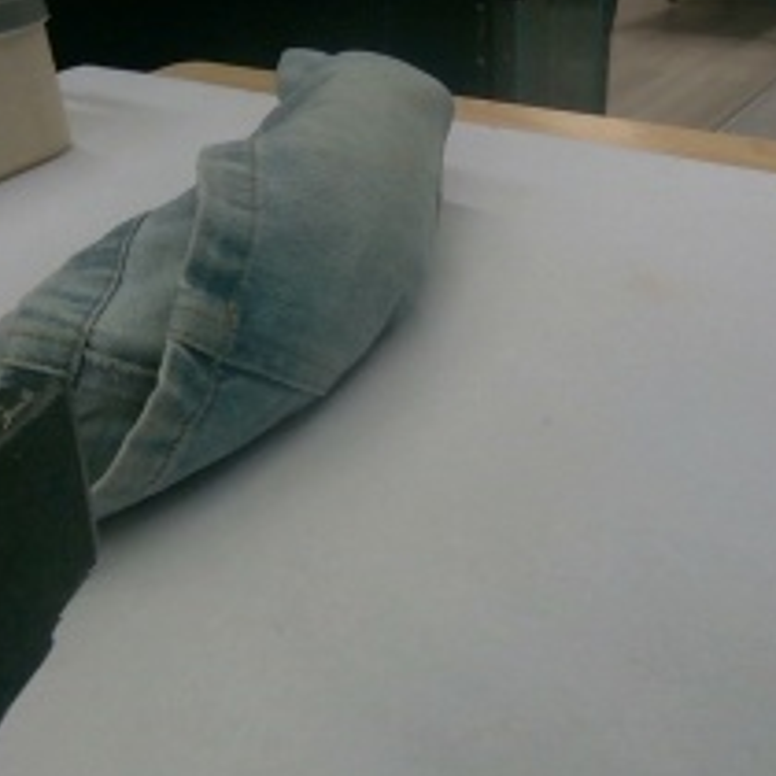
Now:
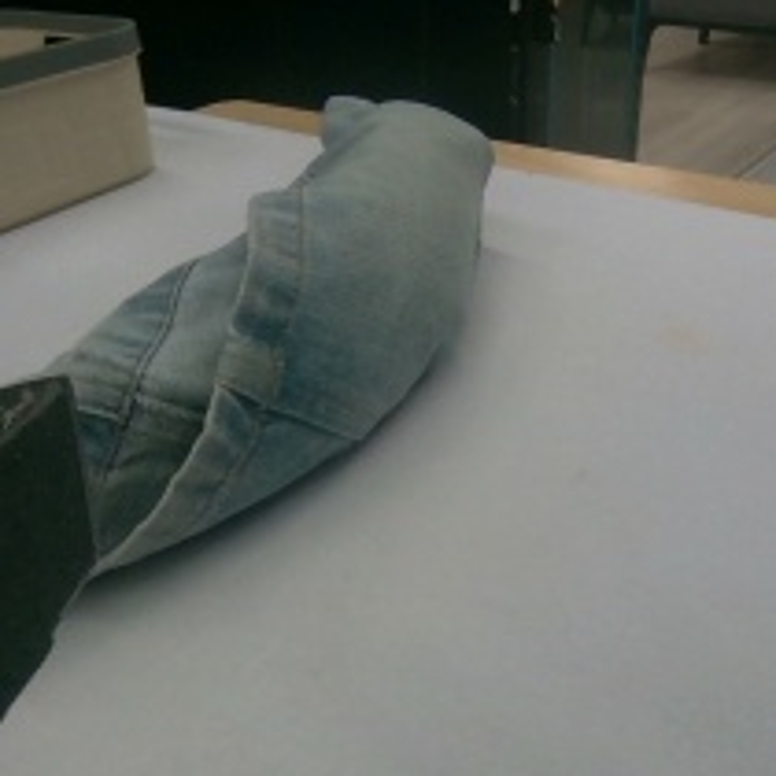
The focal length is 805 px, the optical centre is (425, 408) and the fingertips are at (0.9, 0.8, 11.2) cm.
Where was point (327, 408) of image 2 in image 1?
[285, 362]
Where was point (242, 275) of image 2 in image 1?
[192, 227]
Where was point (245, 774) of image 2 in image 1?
[209, 727]
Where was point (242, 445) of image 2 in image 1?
[197, 401]
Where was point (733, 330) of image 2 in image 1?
[700, 277]
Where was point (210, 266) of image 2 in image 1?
[159, 220]
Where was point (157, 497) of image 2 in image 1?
[111, 454]
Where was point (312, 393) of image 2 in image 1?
[269, 347]
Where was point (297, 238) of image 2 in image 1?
[249, 189]
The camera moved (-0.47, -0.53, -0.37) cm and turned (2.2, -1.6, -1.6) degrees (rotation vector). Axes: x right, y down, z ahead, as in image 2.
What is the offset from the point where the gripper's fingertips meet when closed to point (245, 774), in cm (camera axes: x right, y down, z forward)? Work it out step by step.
Same point in image 1: (209, 727)
Lens distortion: small
Corrected for the turn = (209, 727) rotated by (-2.2, 1.6, 1.6) degrees = (220, 755)
Shift in x = 220 - 245 = -25 px
Pixels from centre = 220 - 425 = -205 px
Depth = (focal length · move right - pixels from centre · move ahead) / shift = (805 · (-0.47) - (-205) · (-0.37)) / (-25) = (-378.35 - 75.85) / (-25) = -454.2 / (-25) = 18.2 cm
Right of the camera = (x - centre x) · depth / focal length = (245 - 425) · 18.2 / 805 = -4.1 cm
Down from the camera = (y - centre y) · depth / focal length = (774 - 408) · 18.2 / 805 = 8.3 cm
Offset = (right, down, depth) - fingertips = (-4.1, 8.3, 18.2) - (0.9, 0.8, 11.2) = (-5.0, 7.5, 7.0) cm
Between the fingers? no
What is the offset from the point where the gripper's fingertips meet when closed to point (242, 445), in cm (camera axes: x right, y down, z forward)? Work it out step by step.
Same point in image 1: (197, 401)
Lens distortion: small
Corrected for the turn = (197, 401) rotated by (-2.2, 1.6, 1.6) degrees = (221, 426)
Shift in x = 221 - 242 = -21 px
Pixels from centre = 221 - 425 = -204 px
Depth = (focal length · move right - pixels from centre · move ahead) / shift = (805 · (-0.47) - (-204) · (-0.37)) / (-21) = (-378.35 - 75.48) / (-21) = -453.83 / (-21) = 21.6 cm
Right of the camera = (x - centre x) · depth / focal length = (242 - 425) · 21.6 / 805 = -4.9 cm
Down from the camera = (y - centre y) · depth / focal length = (445 - 408) · 21.6 / 805 = 1.0 cm
Offset = (right, down, depth) - fingertips = (-4.9, 1.0, 21.6) - (0.9, 0.8, 11.2) = (-5.8, 0.2, 10.4) cm
Between the fingers? no
